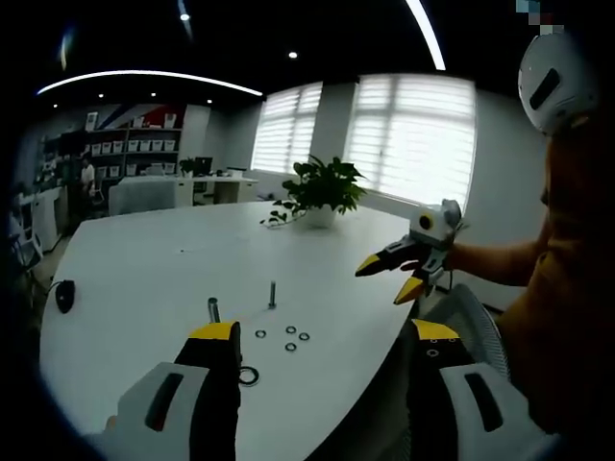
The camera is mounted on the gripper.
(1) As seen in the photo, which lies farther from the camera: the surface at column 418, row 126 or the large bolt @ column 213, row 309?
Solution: the surface at column 418, row 126
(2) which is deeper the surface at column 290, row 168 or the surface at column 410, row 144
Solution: the surface at column 290, row 168
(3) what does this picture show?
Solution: a gripper's view of a white table with a couple of bolts, some small metal rings and a potted plant, with a person holding another gripper on the right.
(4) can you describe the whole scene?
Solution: it's an office-like room with a dark ceiling, strip lights and bright windows with blinds. a big white table in front holds small metal hardware, a black mouse-like object and a leafy potted plant, while someone in a white helmet-like headpiece stands on the right holding a gripper with yellow tips. shelves and desks are in the background on the left.
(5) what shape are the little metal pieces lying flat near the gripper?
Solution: round rings, like washers
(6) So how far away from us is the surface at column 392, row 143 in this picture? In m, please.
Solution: roughly 2.28 metres
